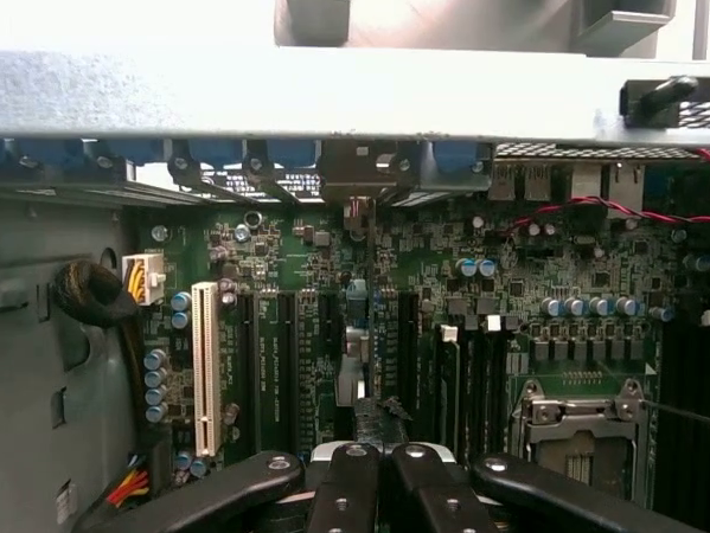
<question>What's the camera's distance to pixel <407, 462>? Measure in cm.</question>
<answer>Somewhere near 10.4 centimeters.</answer>
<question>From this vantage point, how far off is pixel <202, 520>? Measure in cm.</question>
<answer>The camera is 8.1 centimeters from pixel <202, 520>.</answer>
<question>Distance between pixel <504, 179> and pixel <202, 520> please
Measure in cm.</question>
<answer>About 19.5 centimeters apart.</answer>
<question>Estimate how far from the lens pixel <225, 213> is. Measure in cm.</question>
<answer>23.6 centimeters, roughly.</answer>
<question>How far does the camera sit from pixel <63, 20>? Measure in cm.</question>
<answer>The depth is 23.6 centimeters.</answer>
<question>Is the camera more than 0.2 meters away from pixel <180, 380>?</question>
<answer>yes</answer>
